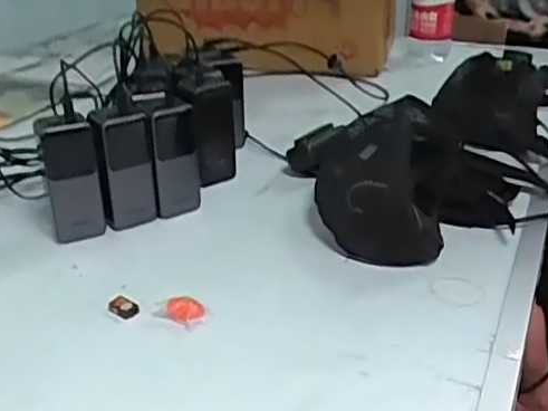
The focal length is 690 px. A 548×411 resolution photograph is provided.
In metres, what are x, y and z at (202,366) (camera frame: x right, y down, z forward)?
(-0.058, 0.132, 0.563)

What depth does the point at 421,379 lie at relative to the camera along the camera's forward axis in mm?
561

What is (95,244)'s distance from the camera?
75.6 centimetres

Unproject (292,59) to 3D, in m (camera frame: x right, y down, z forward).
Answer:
(0.028, -0.213, 1.006)

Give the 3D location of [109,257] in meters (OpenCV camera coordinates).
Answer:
(-0.172, 0.055, 0.728)

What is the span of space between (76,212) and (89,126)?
0.330ft

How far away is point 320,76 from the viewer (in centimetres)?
105.7

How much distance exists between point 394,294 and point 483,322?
0.287ft

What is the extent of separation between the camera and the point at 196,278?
0.684 meters

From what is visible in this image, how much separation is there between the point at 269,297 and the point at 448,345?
0.564 ft

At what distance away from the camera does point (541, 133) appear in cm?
105.5

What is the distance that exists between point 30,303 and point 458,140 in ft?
1.960

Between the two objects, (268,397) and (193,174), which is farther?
(193,174)

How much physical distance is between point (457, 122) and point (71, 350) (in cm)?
63.9

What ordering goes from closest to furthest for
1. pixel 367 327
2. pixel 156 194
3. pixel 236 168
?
pixel 367 327, pixel 156 194, pixel 236 168

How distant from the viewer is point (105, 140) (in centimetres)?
72.1

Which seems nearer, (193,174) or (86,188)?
(86,188)

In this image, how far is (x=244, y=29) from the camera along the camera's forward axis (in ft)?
4.318

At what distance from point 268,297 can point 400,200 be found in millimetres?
185

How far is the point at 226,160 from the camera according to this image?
2.908 ft

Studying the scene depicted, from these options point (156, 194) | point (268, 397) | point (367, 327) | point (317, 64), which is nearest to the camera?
point (268, 397)

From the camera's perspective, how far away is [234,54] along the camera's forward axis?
3.152 ft

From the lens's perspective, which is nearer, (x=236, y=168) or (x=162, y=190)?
(x=162, y=190)
